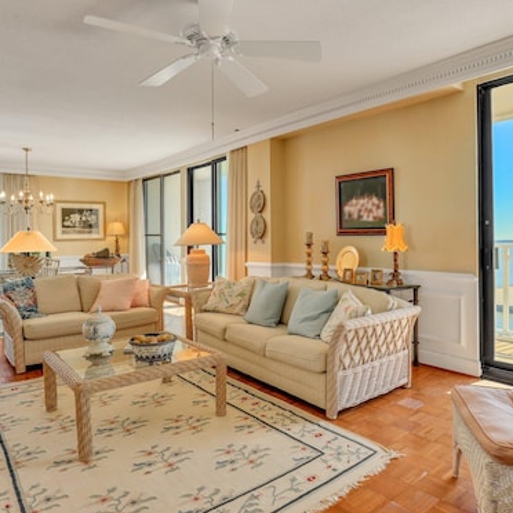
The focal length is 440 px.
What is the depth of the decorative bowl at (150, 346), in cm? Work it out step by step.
Opposite edges: (128, 343), (175, 343)
True span ≈ 31.1 cm
Span in pixels = 175 - 128 = 47 px
Depth = focal length × true span / span in pixels = 440 × 31.1 / 47 = 291.1 cm
